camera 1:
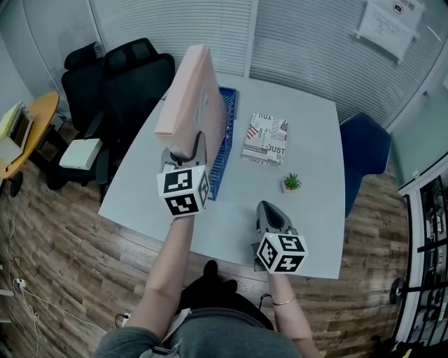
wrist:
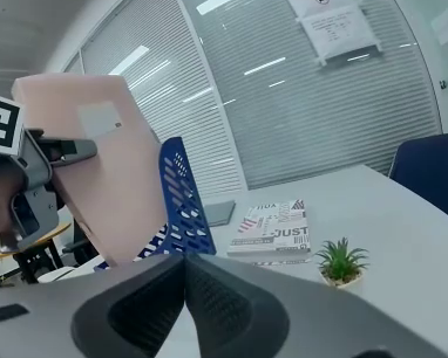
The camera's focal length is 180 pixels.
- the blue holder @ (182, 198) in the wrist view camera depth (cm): 36
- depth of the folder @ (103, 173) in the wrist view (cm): 22
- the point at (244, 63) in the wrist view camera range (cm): 82
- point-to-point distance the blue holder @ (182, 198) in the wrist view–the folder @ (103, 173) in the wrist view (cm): 17
